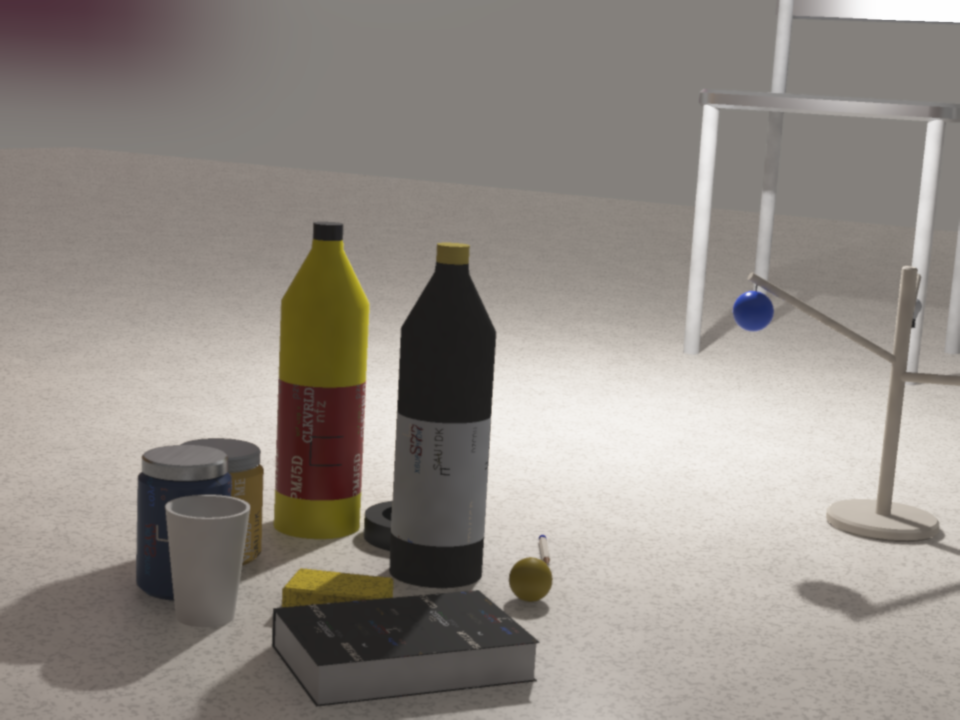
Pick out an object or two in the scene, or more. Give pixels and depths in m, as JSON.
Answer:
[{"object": "cup", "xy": [206, 556], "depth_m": 1.238}, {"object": "bottle", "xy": [321, 394], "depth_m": 1.479}]

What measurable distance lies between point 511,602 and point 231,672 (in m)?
0.29

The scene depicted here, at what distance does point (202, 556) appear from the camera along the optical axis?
4.061 ft

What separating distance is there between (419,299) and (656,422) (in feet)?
2.67

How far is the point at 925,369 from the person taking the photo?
264.9cm

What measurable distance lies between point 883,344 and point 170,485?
1.91m

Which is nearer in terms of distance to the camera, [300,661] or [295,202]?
[300,661]

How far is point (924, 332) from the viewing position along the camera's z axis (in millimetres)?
3068

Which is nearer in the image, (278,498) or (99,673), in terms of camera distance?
(99,673)

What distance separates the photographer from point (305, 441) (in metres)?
1.49

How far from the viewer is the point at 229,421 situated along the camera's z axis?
1.98 metres

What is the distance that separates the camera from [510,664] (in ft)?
3.85

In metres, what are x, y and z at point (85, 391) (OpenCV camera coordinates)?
(-0.548, 0.044, 2.100)

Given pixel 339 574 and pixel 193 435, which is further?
pixel 193 435

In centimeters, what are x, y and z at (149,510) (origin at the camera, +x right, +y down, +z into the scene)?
(-28.4, 12.9, 130.0)

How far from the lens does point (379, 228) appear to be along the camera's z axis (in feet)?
14.59

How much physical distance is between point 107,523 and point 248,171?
5.03 m

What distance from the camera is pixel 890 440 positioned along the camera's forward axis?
1.64 metres
